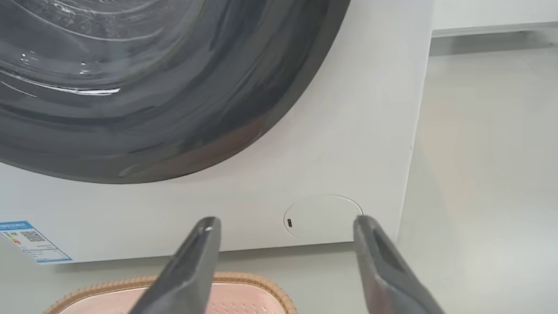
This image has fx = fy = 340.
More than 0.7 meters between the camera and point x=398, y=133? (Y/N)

N

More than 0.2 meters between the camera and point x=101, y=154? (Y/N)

Y

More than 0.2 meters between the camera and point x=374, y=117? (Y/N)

Y

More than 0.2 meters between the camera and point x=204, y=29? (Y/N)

Y

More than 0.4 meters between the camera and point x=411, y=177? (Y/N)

Y

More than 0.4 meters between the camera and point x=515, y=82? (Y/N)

Y

